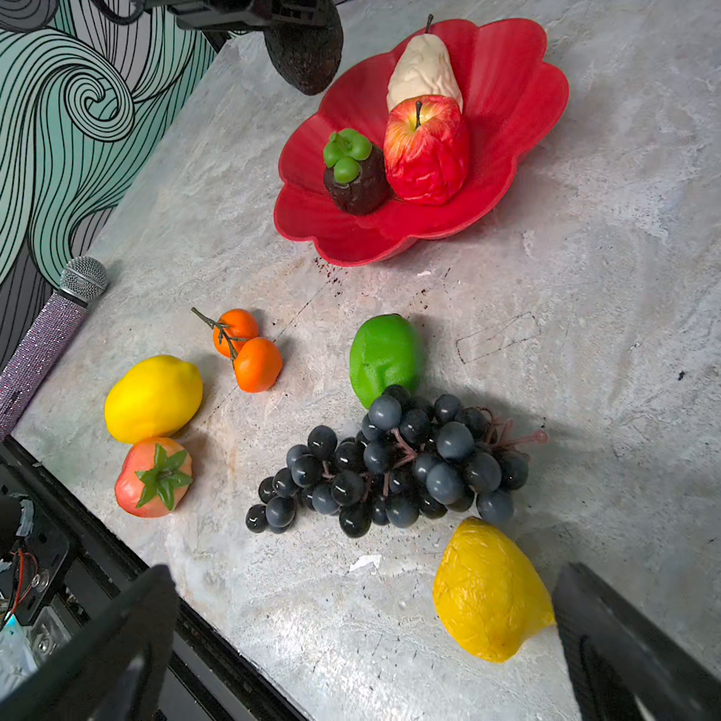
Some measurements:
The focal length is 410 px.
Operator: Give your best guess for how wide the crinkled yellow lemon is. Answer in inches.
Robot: 1.9
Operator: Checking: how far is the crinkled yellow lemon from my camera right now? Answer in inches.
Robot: 6.9
